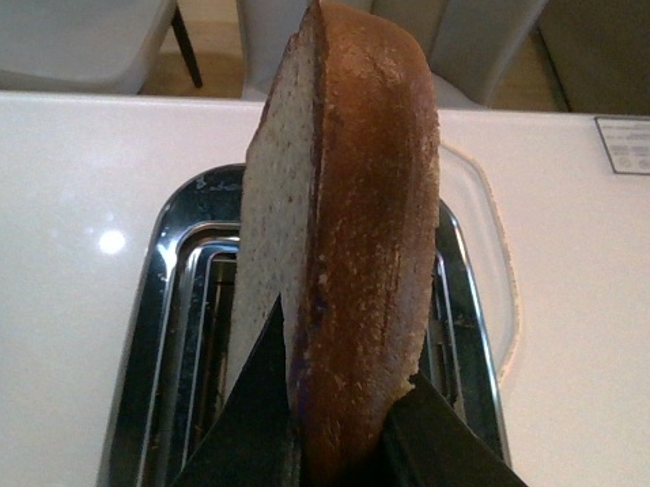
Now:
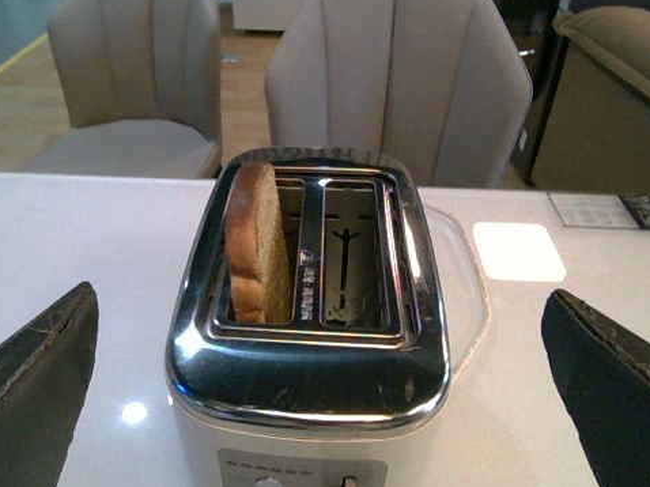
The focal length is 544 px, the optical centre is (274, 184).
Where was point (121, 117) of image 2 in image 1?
out of view
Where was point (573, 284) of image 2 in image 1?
[622, 268]
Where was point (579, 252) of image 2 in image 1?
[632, 217]
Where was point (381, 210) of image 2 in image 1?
hidden
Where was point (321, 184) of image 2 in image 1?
hidden
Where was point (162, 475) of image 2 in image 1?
out of view
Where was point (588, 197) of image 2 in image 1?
[646, 124]
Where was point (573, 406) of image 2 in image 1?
on the gripper
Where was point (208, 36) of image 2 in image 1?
out of view
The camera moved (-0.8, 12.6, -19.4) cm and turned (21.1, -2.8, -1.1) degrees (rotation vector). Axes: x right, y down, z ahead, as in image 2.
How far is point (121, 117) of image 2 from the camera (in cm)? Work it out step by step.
In image 1: out of view, so can't triangulate
Depth by eye ≈ 155.7 cm
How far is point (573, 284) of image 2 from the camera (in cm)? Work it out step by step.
In image 1: (622, 268)
Lens distortion: small
Corrected for the turn = (622, 268) rotated by (-21.1, 2.8, 1.1) degrees = (712, 513)
Parallax in y = 513 - 284 = 229 px
Pixels from centre = 513 - 184 = 329 px
Depth = (focal length × move down - pixels from centre × move ahead) / parallax = (544 × 12.6 - 329 × (-19.4)) / 229 = (6854.4 - (-6382.6)) / 229 = 13237 / 229 = 57.8 cm
